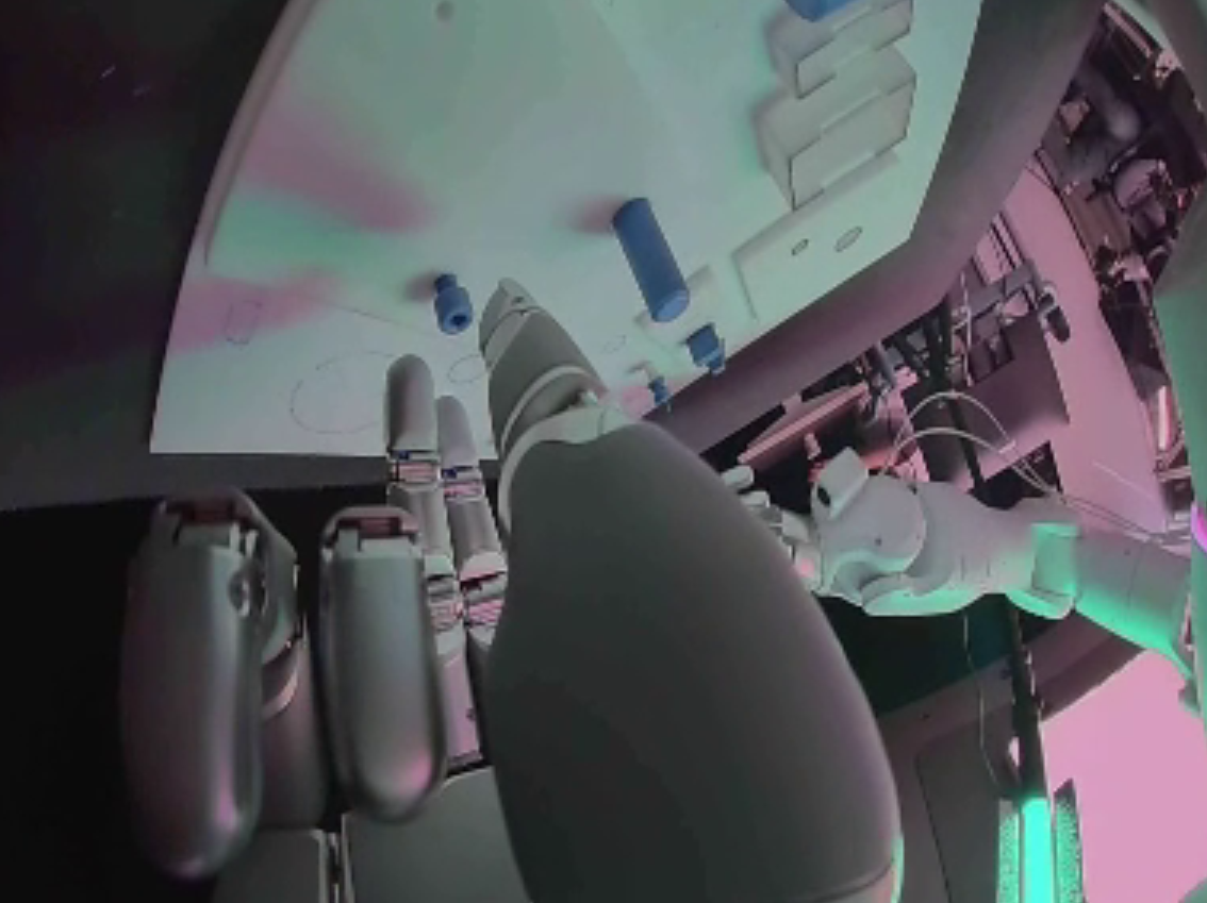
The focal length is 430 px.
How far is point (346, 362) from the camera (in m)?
0.178
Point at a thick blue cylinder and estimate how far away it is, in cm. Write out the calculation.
Pixel: (649, 253)
Edges: (625, 204), (677, 318)
Apparent size = sqrt((677 - 625)**2 + (318 - 204)**2) = 125 px
Physical size ~ 4.1 cm
Distance from the camera = focal length * physical size / apparent size = 430 * 4.1 / 125 = 14.1 cm
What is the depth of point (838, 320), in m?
0.413
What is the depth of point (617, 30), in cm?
9.5
